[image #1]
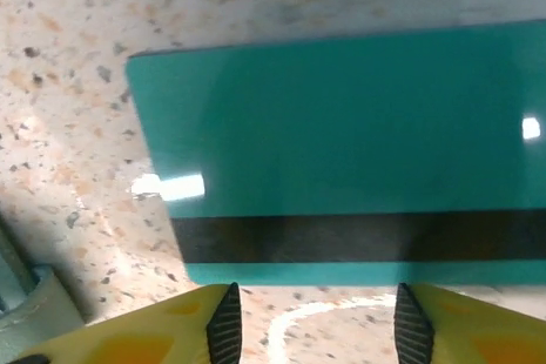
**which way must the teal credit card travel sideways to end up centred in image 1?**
left

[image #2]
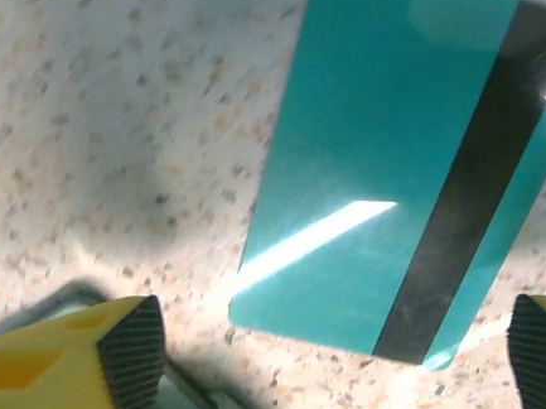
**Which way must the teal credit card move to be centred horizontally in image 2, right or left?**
left

